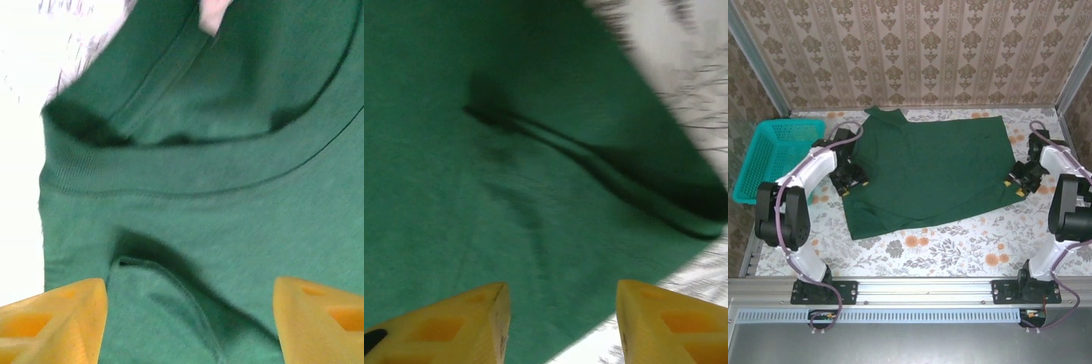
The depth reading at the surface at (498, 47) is 0.104 m.
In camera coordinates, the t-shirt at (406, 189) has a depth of 0.148 m.
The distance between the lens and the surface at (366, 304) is 0.207 m.
